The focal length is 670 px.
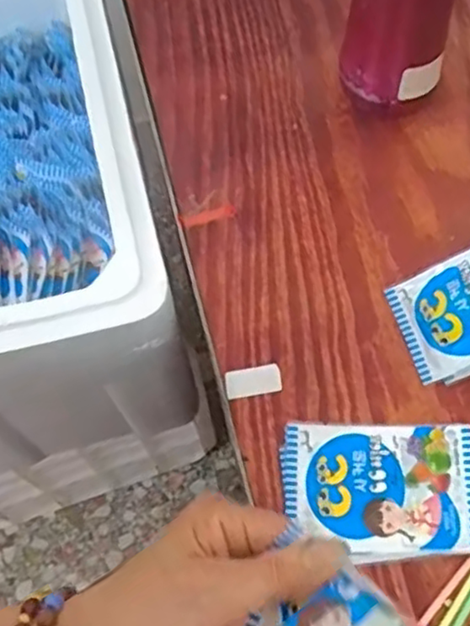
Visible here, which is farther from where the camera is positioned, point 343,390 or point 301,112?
point 301,112

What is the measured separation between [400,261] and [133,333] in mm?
176

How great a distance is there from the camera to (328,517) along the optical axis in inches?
14.09

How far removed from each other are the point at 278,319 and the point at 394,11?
20.1 cm

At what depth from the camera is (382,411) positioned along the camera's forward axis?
0.39 meters

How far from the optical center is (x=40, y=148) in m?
0.62

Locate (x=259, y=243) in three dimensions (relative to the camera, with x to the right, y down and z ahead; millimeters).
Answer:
(16, -45, 439)

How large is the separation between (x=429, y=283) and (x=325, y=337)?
0.233 feet

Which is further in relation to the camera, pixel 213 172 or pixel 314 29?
pixel 314 29

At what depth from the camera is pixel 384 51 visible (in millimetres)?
430

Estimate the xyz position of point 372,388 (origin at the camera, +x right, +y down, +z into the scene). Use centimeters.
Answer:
(8.1, 4.4, 39.2)

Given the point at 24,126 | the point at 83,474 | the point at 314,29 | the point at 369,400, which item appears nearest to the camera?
the point at 369,400

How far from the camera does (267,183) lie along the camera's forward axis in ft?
1.51

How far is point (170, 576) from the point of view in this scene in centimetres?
28.4

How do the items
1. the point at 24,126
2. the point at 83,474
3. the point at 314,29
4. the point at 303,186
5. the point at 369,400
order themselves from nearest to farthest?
the point at 369,400 < the point at 303,186 < the point at 314,29 < the point at 24,126 < the point at 83,474

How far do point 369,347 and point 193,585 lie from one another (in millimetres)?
183

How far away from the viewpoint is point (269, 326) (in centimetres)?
41.3

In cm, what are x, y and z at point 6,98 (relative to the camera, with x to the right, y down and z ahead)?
(-20.9, -19.8, 63.8)

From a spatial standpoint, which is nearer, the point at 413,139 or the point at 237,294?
the point at 237,294

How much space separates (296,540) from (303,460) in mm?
89

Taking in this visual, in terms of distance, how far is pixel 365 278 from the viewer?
426 mm

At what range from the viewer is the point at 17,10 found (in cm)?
65.6

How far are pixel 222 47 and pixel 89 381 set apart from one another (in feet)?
0.89
